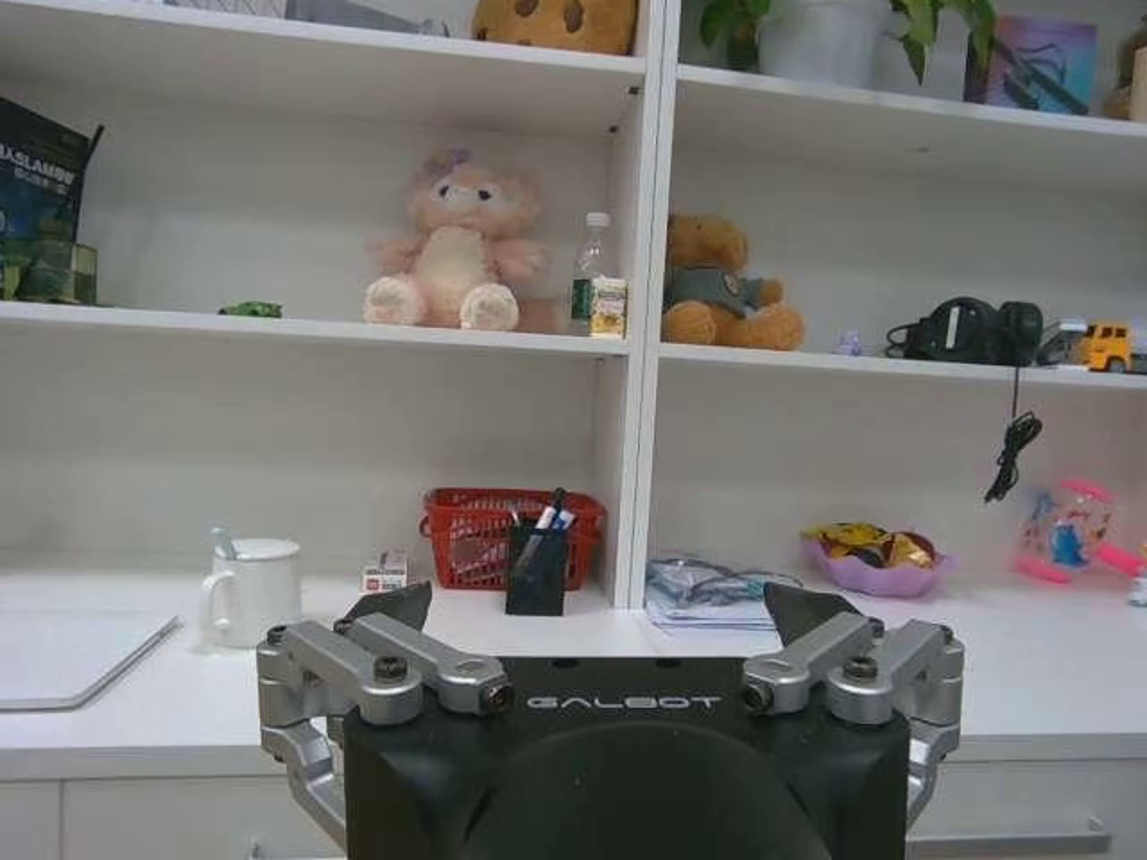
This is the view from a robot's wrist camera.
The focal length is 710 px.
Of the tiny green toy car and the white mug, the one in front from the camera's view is the white mug.
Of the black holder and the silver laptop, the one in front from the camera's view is the silver laptop.
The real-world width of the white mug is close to 10 centimetres.
